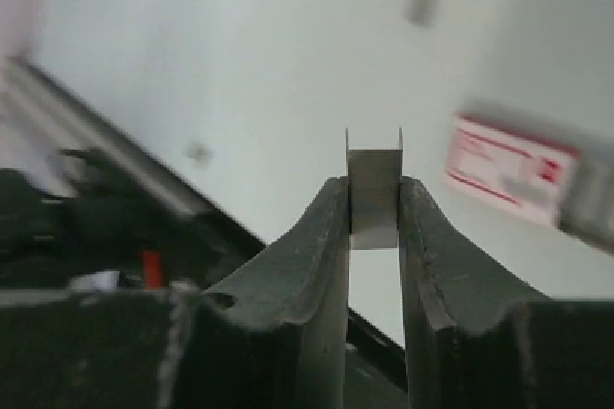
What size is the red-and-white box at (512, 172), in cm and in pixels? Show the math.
Real size ≈ 6.3 cm
Edge pixels: (449, 154), (566, 188)
Size in pixels = √((566 - 449)² + (188 - 154)²) = 122 px
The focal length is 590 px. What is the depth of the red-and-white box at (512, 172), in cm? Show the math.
Distance from the camera = focal length × real size / size in pixels = 590 × 6.3 / 122 = 30.5 cm
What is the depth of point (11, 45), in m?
0.651
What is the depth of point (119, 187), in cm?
49.8
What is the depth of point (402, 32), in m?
0.344
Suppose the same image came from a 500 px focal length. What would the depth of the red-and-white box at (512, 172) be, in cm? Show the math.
Distance from the camera = focal length × real size / size in pixels = 500 × 6.3 / 122 = 25.8 cm
